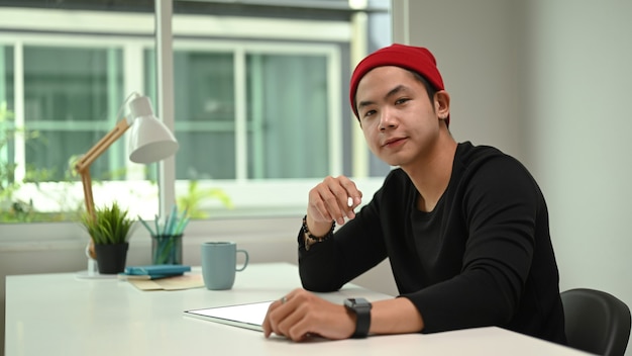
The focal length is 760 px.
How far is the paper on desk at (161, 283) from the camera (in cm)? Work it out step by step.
Endpoints: (132, 285), (202, 279)
Real size ≈ 19.3 cm
Size in pixels = √((202 - 132)² + (285 - 279)²) = 70 px
Distance from the camera = focal length × real size / size in pixels = 760 × 19.3 / 70 = 209.5 cm
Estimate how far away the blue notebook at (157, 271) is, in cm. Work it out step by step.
Endpoints: (123, 272), (190, 270)
Real size ≈ 19.3 cm
Size in pixels = √((190 - 123)² + (272 - 270)²) = 67 px
Distance from the camera = focal length × real size / size in pixels = 760 × 19.3 / 67 = 218.9 cm
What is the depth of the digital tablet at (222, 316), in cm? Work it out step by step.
Endpoints: (184, 312), (271, 302)
Real size ≈ 17.4 cm
Size in pixels = √((271 - 184)² + (312 - 302)²) = 88 px
Distance from the camera = focal length × real size / size in pixels = 760 × 17.4 / 88 = 150.3 cm
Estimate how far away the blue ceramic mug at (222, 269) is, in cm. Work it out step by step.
Endpoints: (225, 241), (225, 290)
Real size ≈ 12.4 cm
Size in pixels = 290 - 241 = 49 px
Distance from the camera = focal length × real size / size in pixels = 760 × 12.4 / 49 = 192.3 cm
